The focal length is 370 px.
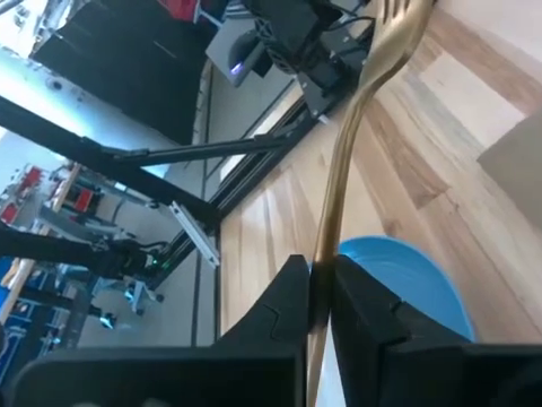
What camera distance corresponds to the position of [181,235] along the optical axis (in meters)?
0.826

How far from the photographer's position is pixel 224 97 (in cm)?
407.5

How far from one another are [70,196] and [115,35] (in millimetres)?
1690

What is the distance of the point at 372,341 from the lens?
68 mm

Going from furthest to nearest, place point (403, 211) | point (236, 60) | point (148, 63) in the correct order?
point (148, 63)
point (236, 60)
point (403, 211)

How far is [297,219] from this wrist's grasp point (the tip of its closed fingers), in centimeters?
44.4

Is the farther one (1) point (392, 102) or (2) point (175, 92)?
(2) point (175, 92)

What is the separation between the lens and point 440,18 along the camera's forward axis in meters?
0.492

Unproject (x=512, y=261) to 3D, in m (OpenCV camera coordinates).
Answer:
(0.195, 0.047, 0.287)

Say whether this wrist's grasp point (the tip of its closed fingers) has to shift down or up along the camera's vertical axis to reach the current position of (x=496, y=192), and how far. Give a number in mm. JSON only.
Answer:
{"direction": "up", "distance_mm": 29}

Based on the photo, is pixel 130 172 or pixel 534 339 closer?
pixel 534 339

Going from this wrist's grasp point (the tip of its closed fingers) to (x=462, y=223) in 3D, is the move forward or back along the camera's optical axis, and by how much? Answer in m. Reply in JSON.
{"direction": "forward", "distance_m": 0.227}

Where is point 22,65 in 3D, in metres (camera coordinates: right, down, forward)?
(-2.304, -1.281, 3.417)

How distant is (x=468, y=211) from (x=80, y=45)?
4098mm

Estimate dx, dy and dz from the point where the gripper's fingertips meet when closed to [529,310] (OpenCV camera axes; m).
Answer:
(0.178, 0.060, 0.154)

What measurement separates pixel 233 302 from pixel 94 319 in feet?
10.970

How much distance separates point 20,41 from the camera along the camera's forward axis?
371.4cm

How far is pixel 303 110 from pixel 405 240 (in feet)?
1.155

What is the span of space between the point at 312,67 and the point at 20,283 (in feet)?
10.111

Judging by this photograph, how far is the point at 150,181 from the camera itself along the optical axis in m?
0.680

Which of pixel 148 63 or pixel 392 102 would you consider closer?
pixel 392 102

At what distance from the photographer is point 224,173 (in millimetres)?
808

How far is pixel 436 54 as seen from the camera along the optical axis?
468mm

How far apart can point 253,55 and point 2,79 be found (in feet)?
11.595

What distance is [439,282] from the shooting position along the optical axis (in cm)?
31.3

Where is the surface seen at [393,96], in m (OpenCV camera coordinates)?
(0.169, -0.147, 0.498)

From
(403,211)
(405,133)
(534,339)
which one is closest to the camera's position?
(534,339)
